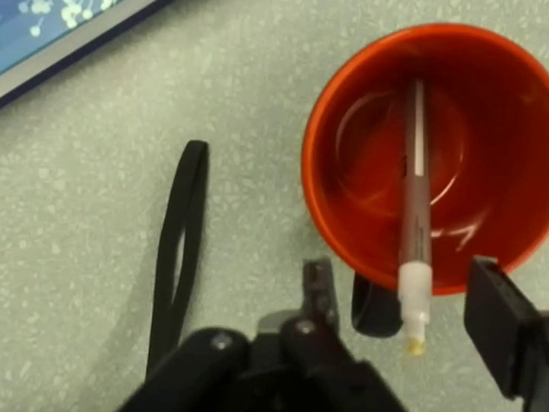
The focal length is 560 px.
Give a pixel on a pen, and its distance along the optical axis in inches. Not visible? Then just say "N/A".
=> (416, 218), 8 inches
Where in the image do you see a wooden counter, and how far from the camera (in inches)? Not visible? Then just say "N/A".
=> N/A
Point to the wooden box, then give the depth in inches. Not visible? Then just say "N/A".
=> N/A
